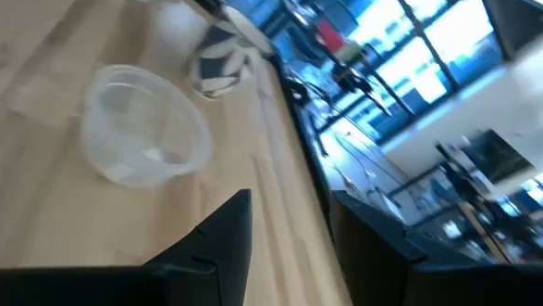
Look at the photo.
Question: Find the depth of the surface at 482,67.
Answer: 3.32m

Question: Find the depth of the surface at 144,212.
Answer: 0.24m

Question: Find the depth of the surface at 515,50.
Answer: 3.15m

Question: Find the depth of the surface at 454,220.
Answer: 2.81m

